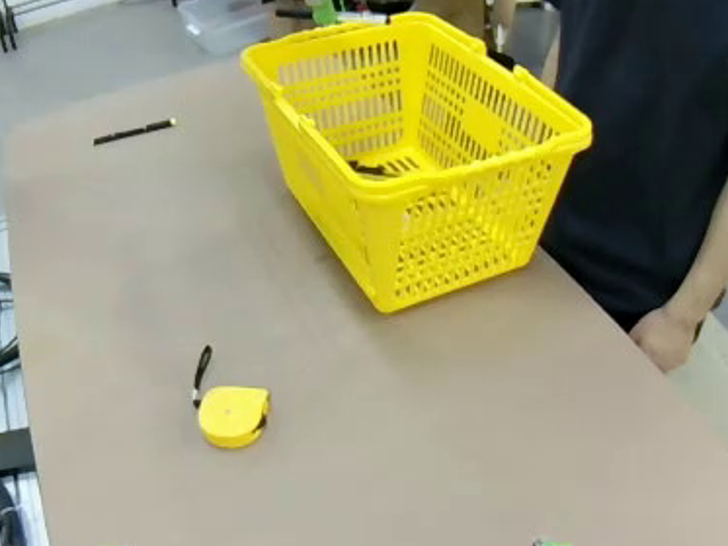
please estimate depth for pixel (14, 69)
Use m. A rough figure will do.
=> Close to 3.43 m.
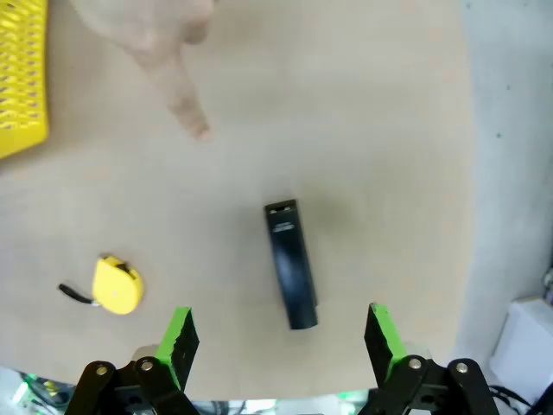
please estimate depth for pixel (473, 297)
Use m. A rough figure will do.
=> Close to 1.05 m.
